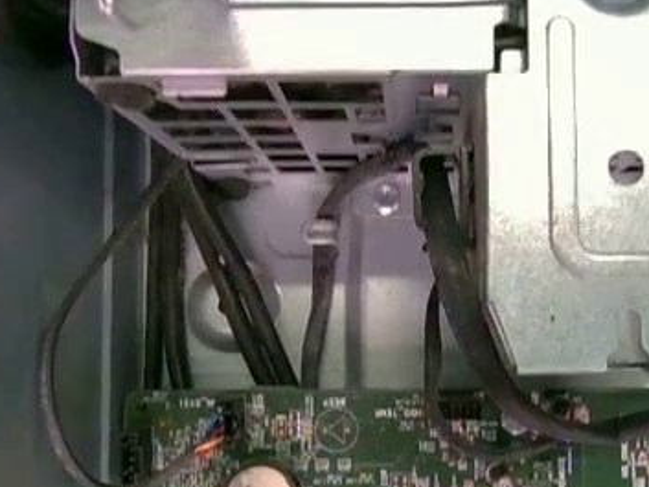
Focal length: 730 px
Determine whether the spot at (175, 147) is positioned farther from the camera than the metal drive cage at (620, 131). Yes.
